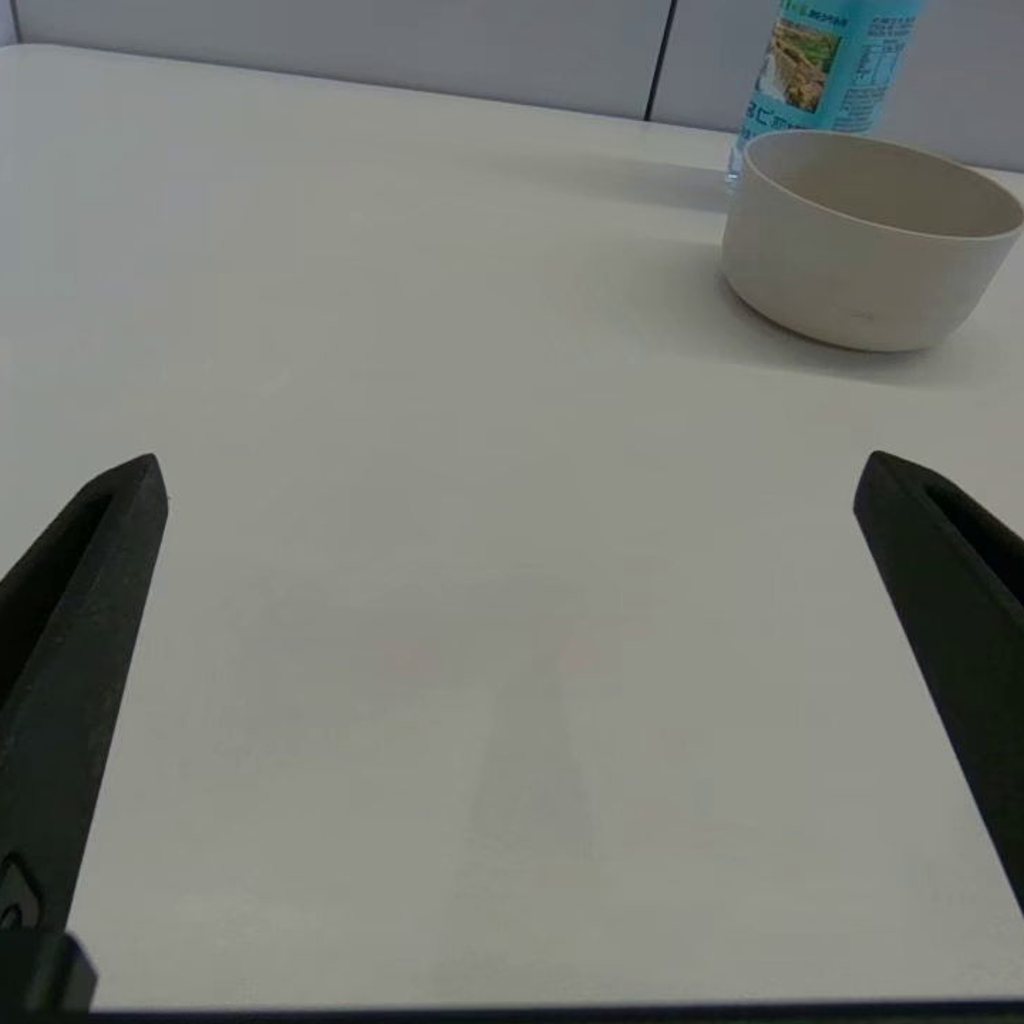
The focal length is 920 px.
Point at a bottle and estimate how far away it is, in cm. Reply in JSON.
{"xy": [822, 73], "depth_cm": 44.5}
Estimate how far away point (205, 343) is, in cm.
33.2
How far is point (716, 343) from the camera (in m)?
0.372
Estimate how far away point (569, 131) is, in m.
0.558
